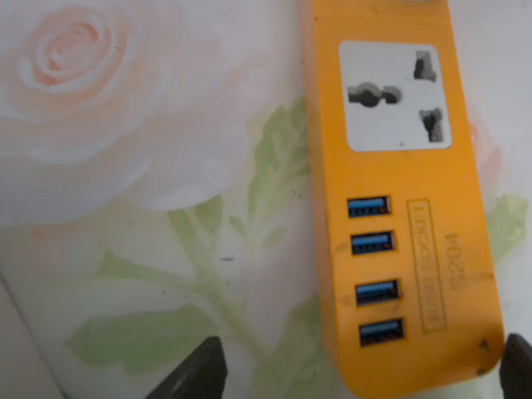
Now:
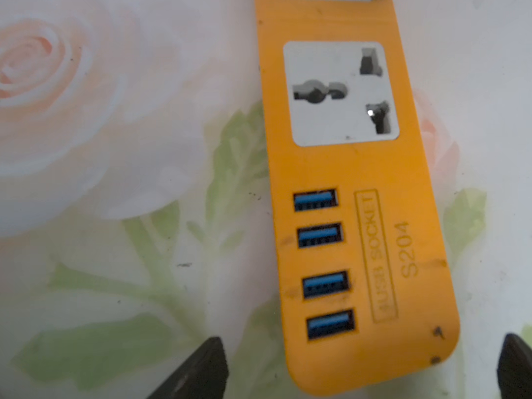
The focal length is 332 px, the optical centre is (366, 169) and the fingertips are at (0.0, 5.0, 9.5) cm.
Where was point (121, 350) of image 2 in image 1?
[167, 339]
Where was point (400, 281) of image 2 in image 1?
[449, 292]
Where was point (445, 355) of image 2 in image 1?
[489, 367]
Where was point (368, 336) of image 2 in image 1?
[418, 345]
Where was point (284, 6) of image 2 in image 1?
[340, 2]
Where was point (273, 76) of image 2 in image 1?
[329, 76]
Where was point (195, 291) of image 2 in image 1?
[237, 285]
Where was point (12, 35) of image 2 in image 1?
[59, 21]
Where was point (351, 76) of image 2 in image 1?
[405, 80]
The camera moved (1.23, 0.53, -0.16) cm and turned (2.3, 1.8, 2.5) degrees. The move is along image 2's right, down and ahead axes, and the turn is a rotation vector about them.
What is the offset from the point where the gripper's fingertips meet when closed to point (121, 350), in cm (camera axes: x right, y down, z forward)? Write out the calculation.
Match in image 1: (167, 339)
Lens distortion: small
Corrected for the turn = (167, 339) rotated by (-2.3, -1.8, -2.5) degrees = (156, 369)
Parallax in x = 156 − 121 = 35 px
Pixels from centre = 156 − 366 = -210 px
Depth = (focal length × move right − pixels from centre × move ahead) ÷ parallax = (332 × 1.23 − (-210) × (-0.16)) ÷ 35 = (408.36 − 33.6) ÷ 35 = 374.76 ÷ 35 = 10.7 cm
Right of the camera ≈ -7.9 cm
Down from the camera ≈ 5.5 cm
Offset = (right, down, depth) − fingertips = (-7.9, 5.5, 10.7) − (0.0, 5.0, 9.5) = (-7.9, 0.5, 1.2) cm
Between the fingers? no
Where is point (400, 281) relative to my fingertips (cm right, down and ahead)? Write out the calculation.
Match in image 1: (449, 292)
Lens distortion: small
Corrected for the turn = (449, 292) rotated by (-2.3, -1.8, -2.5) degrees = (445, 303)
Parallax in x = 445 − 400 = 45 px
Pixels from centre = 445 − 366 = 79 px
Depth = (focal length × move right − pixels from centre × move ahead) ÷ parallax = (332 × 1.23 − 79 × (-0.16)) ÷ 45 = (408.36 − (-12.64)) ÷ 45 = 421 ÷ 45 = 9.4 cm
Right of the camera ≈ 1.0 cm
Down from the camera ≈ 2.9 cm
Offset = (right, down, depth) − fingertips = (1.0, 2.9, 9.4) − (0.0, 5.0, 9.5) = (1.0, -2.1, -0.1) cm
Between the fingers? no
